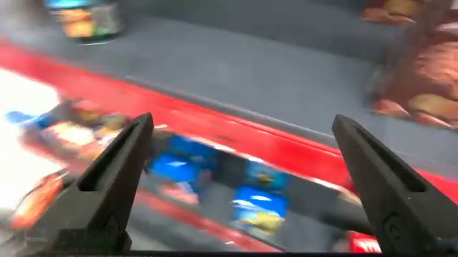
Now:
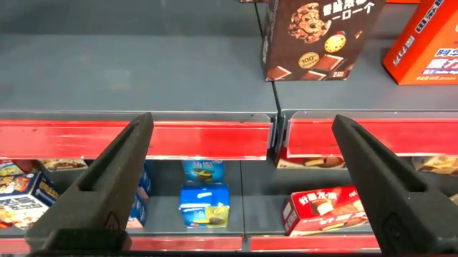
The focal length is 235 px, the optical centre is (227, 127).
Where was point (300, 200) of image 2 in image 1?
[362, 244]
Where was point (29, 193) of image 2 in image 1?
hidden
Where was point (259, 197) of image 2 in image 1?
[315, 221]
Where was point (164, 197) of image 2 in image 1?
[224, 185]
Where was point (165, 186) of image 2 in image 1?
[228, 175]
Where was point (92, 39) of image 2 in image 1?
[212, 31]
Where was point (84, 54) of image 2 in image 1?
[203, 43]
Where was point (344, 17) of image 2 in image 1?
out of view
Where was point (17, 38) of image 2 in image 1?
[157, 20]
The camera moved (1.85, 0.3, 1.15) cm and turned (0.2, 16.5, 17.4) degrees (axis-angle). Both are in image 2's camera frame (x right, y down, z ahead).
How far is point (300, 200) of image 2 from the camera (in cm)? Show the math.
Match in image 1: (362, 244)
Lens distortion: small
Without the rotation = (362, 244) rotated by (-0.2, -16.5, -17.4) degrees = (308, 200)
Shift in x = 308 - 300 = 8 px, too small to triangulate
Depth ≈ 46.7 cm
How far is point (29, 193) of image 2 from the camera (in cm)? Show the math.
Match in image 1: hidden, so can't triangulate
Depth ≈ 43.0 cm
